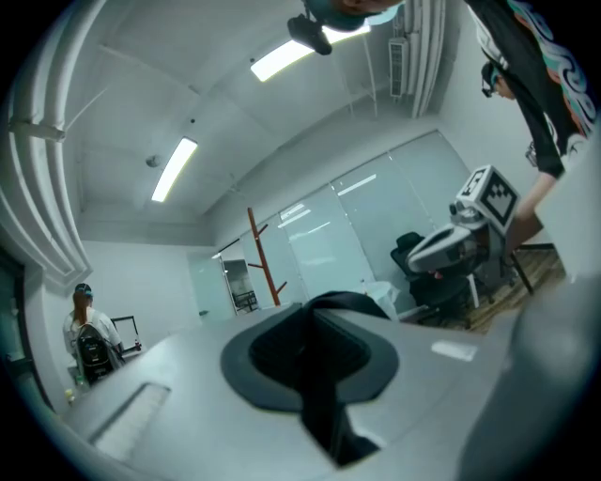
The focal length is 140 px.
### When you look at this photo, can you tell me which of the two, the spot at pixel [333, 206] or the spot at pixel [204, 235], is positioned farther away from the camera that took it?
The spot at pixel [204, 235].

### What depth would a depth sensor at the camera report for the spot at pixel [331, 271]?
Roughly 2.21 m.

### Report the depth value at the spot at pixel [398, 139].
Roughly 1.81 m.

### What's the distance from my viewpoint to the spot at pixel [231, 292]?
Roughly 3.23 m.

### What's the range from the camera to the spot at pixel [328, 113]?
Roughly 1.89 m.

### How much distance separates the camera from the spot at pixel [381, 298]?
Roughly 1.18 m.

